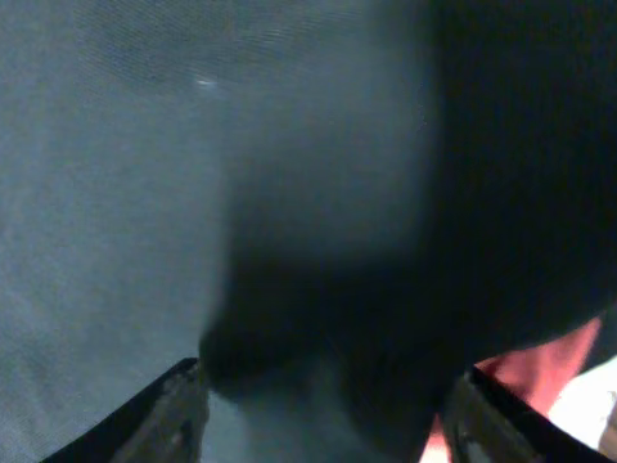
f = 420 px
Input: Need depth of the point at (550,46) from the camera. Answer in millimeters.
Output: Maybe 80 mm.
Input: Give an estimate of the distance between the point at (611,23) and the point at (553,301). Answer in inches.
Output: Best guess: 2.2 in.
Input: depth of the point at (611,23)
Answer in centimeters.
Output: Maybe 7.7 cm.
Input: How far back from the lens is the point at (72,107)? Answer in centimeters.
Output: It's roughly 10.8 cm from the lens.
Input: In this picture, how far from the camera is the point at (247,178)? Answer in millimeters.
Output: Estimated at 98 mm.
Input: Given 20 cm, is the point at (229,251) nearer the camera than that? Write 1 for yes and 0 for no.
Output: 1
